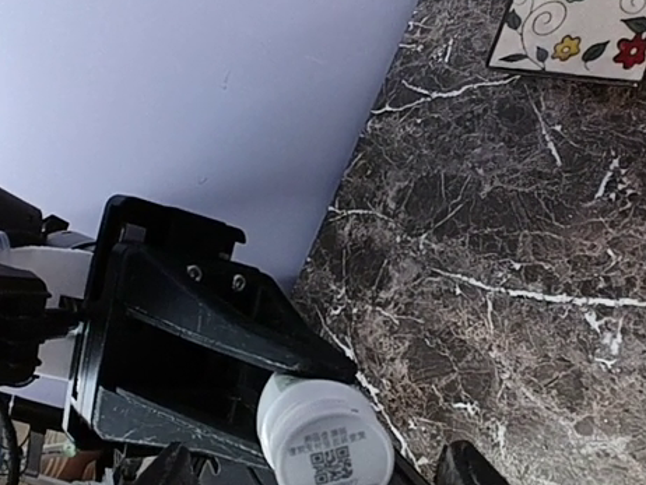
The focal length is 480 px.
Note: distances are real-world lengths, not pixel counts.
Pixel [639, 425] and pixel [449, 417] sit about 18.4 centimetres from each other.
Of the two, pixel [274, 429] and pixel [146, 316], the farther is pixel [146, 316].
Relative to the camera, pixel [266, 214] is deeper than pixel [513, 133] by 27.3 centimetres.
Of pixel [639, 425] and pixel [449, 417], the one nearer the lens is pixel [639, 425].
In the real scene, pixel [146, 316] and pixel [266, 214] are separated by 59.4 centimetres, point to point.
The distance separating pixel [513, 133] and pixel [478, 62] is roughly 13.2 centimetres.
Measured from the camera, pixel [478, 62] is 53.7 centimetres away.
